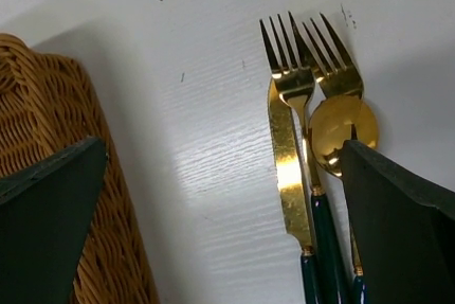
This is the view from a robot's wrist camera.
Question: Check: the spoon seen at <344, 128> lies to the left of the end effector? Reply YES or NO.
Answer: NO

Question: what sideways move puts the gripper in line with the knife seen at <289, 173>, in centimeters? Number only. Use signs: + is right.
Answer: +3.8

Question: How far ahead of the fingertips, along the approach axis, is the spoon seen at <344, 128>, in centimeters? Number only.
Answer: 5.9

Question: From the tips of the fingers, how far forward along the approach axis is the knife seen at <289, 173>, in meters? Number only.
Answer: 0.048

